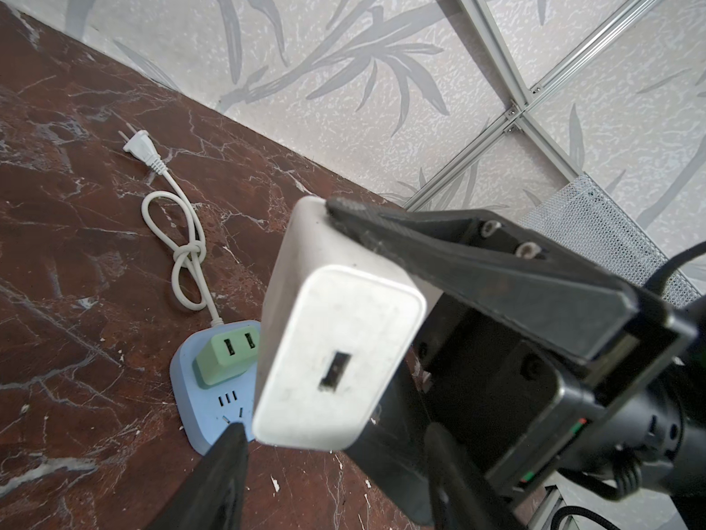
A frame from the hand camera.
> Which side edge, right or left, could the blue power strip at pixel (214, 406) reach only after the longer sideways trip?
right
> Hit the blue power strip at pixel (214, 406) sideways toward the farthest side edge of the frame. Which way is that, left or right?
right
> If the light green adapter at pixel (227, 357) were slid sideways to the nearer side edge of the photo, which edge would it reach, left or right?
left
